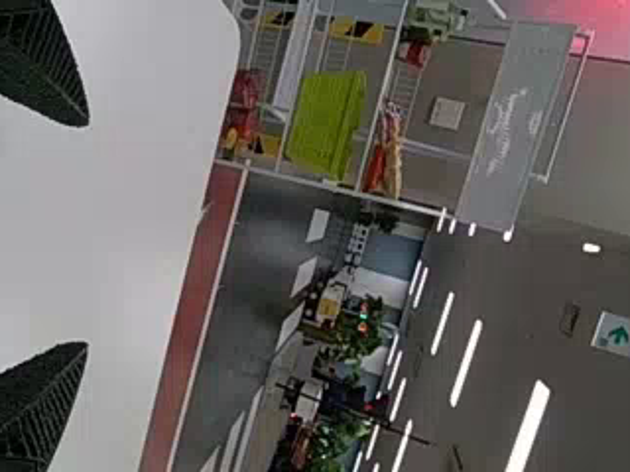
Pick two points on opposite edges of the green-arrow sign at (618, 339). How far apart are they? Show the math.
Real size ≈ 21.4 cm
Opposite edges: (615, 352), (624, 318)
Size in pixels = √((624 - 615)² + (352 - 318)²) = 35 px
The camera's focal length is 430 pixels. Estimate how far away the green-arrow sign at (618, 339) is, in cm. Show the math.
Distance = focal length · real size / size in pixels = 430 · 21.4 / 35 = 262.9 cm
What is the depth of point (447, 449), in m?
5.431
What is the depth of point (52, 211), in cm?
30.2
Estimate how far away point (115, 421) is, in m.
0.483
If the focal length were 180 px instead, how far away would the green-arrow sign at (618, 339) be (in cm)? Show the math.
Distance = focal length · real size / size in pixels = 180 · 21.4 / 35 = 110.1 cm
